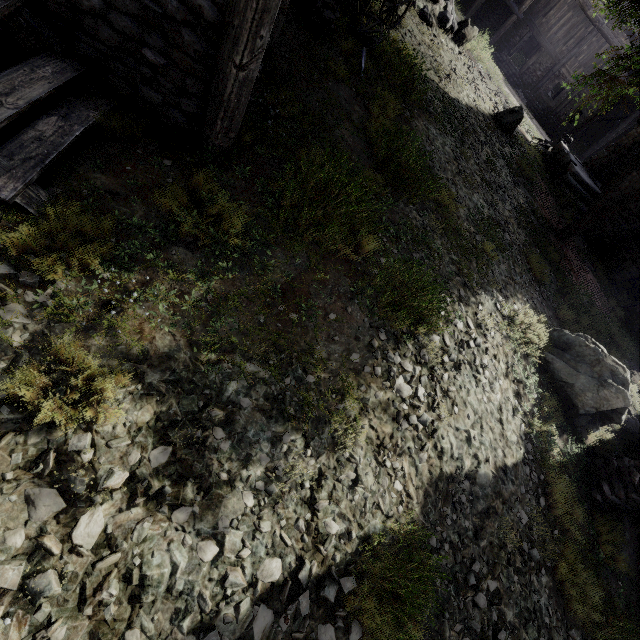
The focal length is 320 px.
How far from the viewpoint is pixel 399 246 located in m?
5.89

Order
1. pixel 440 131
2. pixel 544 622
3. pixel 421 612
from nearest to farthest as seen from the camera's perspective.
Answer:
pixel 421 612 → pixel 544 622 → pixel 440 131

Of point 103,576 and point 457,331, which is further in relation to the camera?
point 457,331

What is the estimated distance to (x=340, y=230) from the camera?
514 centimetres

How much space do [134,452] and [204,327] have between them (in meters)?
1.49

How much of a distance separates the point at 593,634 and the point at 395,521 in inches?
169

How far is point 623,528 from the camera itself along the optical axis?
657cm

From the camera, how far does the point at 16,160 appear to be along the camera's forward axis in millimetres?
3387

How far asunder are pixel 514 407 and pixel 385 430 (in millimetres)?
3297

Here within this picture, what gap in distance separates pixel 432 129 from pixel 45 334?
407 inches

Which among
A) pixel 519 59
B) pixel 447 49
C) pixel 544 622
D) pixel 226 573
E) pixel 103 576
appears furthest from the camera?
pixel 519 59

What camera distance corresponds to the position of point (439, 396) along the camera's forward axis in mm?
5070

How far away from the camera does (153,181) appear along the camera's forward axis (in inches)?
174

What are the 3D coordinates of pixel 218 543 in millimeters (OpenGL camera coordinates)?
(-964, -2123, -3039)

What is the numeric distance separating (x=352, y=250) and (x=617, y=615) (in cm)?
770

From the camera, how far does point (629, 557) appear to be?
6.38 m

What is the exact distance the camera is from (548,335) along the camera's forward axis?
7.52 m

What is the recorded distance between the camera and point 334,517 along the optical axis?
3.68 meters

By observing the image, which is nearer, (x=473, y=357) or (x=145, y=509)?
(x=145, y=509)

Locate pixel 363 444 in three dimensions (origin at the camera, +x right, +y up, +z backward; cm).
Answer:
(57, -163, -418)

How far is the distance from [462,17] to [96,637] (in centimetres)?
2967

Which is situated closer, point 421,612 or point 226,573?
point 226,573

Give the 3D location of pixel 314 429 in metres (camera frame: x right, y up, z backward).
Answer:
(-0.07, -1.36, -3.98)
